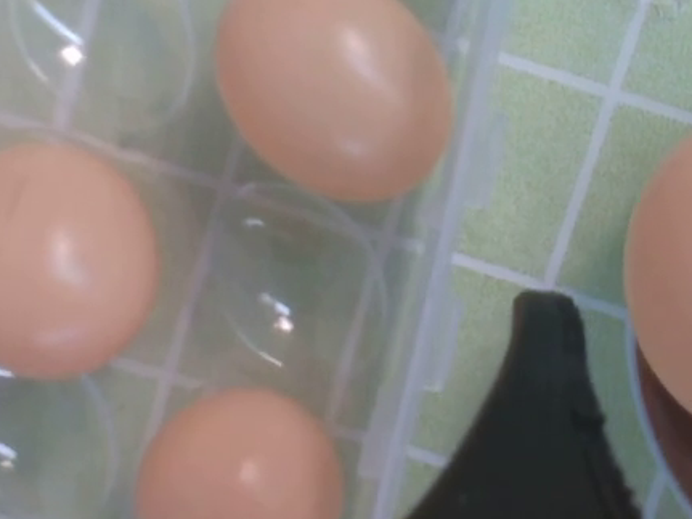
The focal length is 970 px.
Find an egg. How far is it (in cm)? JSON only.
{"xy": [334, 85], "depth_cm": 18.0}
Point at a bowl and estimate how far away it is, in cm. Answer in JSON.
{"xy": [687, 449], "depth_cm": 19.3}
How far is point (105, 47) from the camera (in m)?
0.223
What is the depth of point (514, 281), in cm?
22.8
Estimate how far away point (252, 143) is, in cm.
19.2
